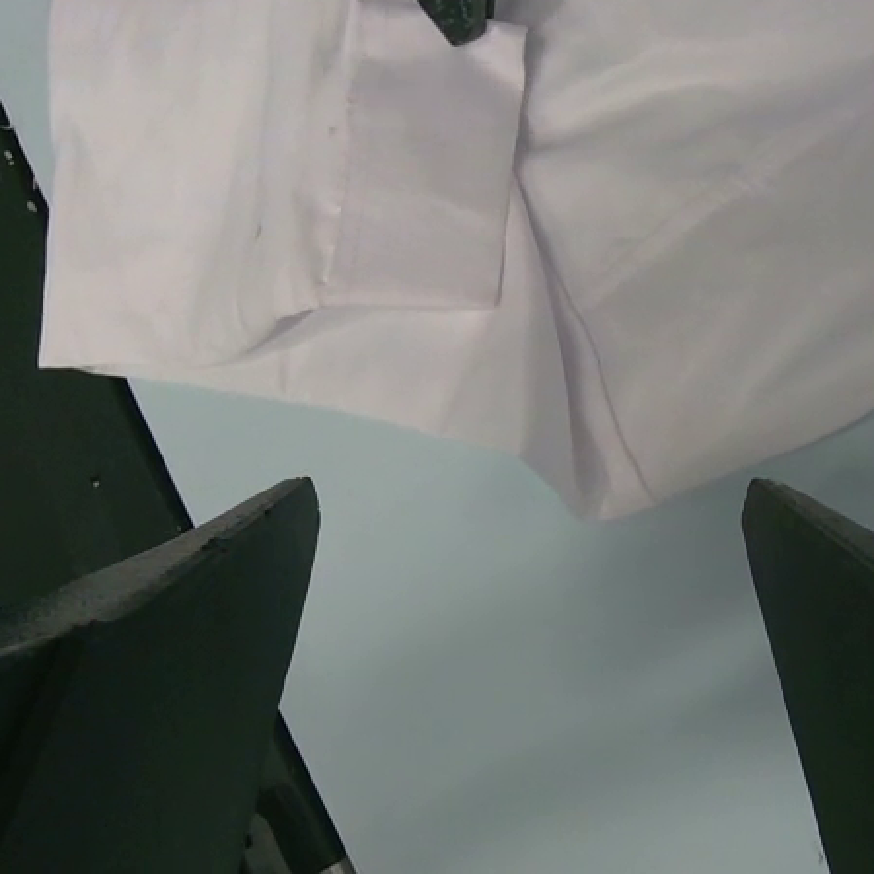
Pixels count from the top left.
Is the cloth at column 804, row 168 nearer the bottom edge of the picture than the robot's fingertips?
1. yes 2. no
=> 2
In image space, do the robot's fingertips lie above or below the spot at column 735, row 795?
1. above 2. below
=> 1
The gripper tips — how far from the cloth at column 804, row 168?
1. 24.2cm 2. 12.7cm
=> 2
